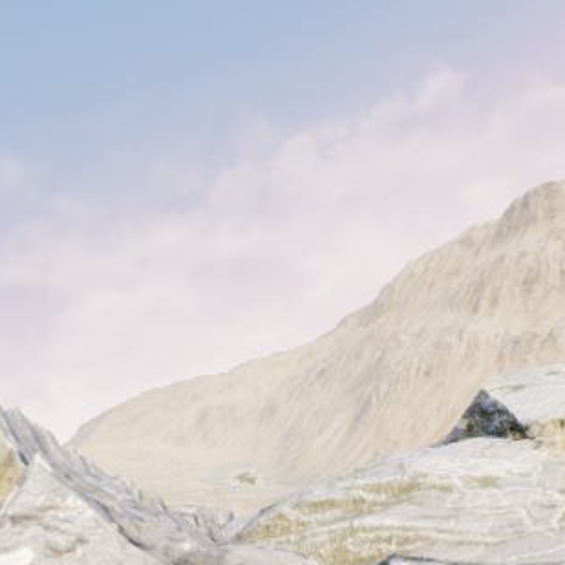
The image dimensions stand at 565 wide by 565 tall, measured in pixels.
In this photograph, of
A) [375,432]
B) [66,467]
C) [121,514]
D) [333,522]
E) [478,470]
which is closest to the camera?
[121,514]

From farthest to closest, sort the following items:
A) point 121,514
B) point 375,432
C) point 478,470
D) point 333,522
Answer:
point 375,432 > point 333,522 > point 478,470 > point 121,514

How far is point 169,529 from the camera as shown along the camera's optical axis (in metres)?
7.65

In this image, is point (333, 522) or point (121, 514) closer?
point (121, 514)

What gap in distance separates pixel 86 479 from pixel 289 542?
657 centimetres

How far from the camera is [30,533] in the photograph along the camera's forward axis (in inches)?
265

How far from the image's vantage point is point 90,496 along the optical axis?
8123 mm

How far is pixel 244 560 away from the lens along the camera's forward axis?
248 inches

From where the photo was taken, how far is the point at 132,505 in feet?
28.3

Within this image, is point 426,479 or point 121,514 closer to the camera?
point 121,514

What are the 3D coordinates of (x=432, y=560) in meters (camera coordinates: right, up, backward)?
(1.78, -3.34, -6.71)

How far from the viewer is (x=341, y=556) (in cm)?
1293

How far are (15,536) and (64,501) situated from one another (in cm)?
73

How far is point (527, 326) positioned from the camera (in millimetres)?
72808

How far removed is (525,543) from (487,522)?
122cm

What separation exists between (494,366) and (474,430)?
54.8 metres

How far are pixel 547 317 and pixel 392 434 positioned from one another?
23053mm

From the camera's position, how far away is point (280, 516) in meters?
15.5

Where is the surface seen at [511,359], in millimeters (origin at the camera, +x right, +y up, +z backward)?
(25878, -9238, -67215)

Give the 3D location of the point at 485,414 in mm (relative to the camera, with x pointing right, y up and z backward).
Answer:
(5848, -3928, -16889)

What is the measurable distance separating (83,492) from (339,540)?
7.29 metres

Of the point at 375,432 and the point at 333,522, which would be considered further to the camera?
the point at 375,432

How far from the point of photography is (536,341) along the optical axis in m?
66.0
